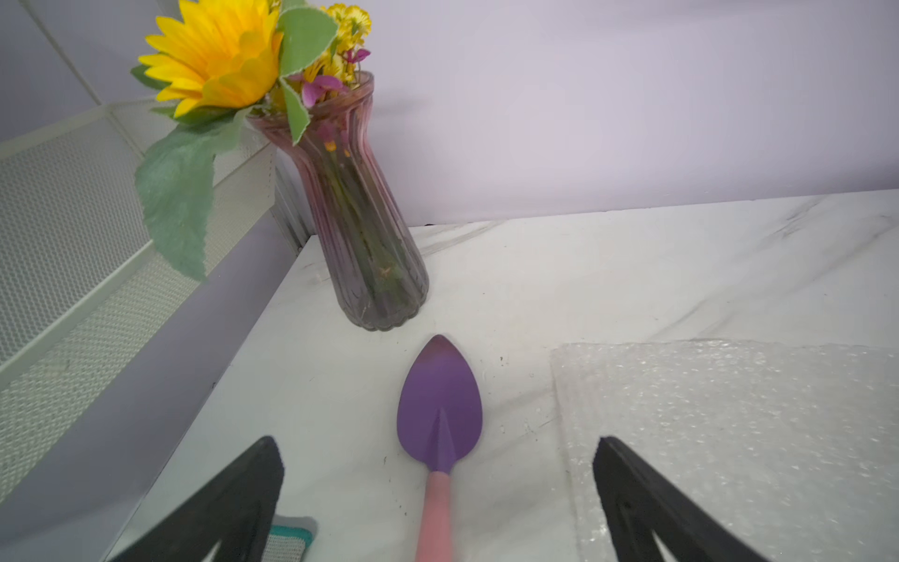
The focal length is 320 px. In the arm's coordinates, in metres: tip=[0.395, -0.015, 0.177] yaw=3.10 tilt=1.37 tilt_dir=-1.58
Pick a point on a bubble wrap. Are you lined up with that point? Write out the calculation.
Bubble wrap: pixel (766, 426)
Where the gripper would land if lowered straight down: below the image
Error right in the image ≈ 0.207 m
Error up in the image ≈ 0.071 m
Image right, in the arm's axes = (cos(yaw), sin(yaw)) = (cos(3.10), sin(3.10)) = (-0.999, 0.042)
Image up, in the arm's axes = (-sin(yaw), cos(yaw)) = (-0.042, -0.999)
Move = error right × image right + error up × image up = 0.207 × (-0.999, 0.042) + 0.071 × (-0.042, -0.999) = (-0.210, -0.062) m
New position = tip + move = (0.395, -0.015) + (-0.210, -0.062) = (0.185, -0.077) m
Length of the move = √((-0.210)² + (-0.062)²) = 0.219 m
Lined up (within 0.02 m)? 0.219 ≥ 0.02, so no
